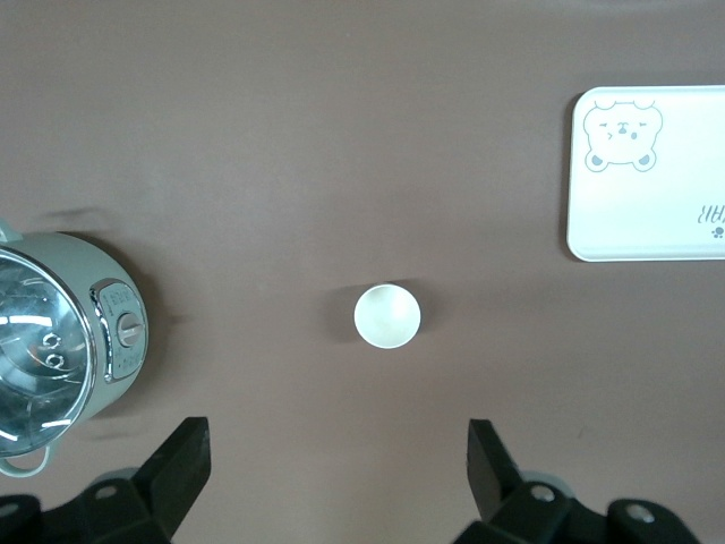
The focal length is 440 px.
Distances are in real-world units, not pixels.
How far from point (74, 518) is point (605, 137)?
0.644 metres

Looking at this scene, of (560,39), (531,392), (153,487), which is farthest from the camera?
(531,392)

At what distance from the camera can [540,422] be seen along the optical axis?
623mm

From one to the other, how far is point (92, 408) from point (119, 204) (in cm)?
26.1

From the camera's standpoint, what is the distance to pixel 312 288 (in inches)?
23.52

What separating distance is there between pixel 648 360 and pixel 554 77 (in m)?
0.407

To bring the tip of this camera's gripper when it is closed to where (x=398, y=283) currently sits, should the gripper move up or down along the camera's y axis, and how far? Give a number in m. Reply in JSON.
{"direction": "up", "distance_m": 0.053}

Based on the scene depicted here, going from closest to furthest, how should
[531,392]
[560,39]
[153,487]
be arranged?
[153,487], [560,39], [531,392]

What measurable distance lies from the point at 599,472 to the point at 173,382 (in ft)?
2.057

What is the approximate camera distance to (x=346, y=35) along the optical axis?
552 millimetres

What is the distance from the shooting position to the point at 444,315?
0.602 m

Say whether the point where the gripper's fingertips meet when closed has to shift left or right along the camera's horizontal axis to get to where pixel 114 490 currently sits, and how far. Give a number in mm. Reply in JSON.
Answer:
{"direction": "left", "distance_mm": 51}

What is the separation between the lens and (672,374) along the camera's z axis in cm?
61.3

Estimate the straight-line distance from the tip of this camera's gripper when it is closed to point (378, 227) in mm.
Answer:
441

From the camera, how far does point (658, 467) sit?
633mm

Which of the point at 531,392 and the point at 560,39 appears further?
the point at 531,392

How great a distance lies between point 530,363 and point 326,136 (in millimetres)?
415

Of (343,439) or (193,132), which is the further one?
(343,439)

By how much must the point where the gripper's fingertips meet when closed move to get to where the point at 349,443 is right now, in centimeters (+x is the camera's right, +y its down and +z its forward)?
(-1.4, 17.7, 46.5)

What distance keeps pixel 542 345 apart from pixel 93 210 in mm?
637

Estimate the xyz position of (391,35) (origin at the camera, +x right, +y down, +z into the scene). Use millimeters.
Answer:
(32, -305, 552)

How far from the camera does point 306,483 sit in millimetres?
638

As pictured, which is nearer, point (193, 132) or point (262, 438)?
point (193, 132)

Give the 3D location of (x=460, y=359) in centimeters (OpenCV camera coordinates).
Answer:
(13.1, 11.5, 61.1)

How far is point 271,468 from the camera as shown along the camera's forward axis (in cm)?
63.5

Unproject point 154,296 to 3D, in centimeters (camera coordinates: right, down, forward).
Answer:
(-29.0, 2.7, 60.0)

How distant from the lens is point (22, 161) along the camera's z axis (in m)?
0.574
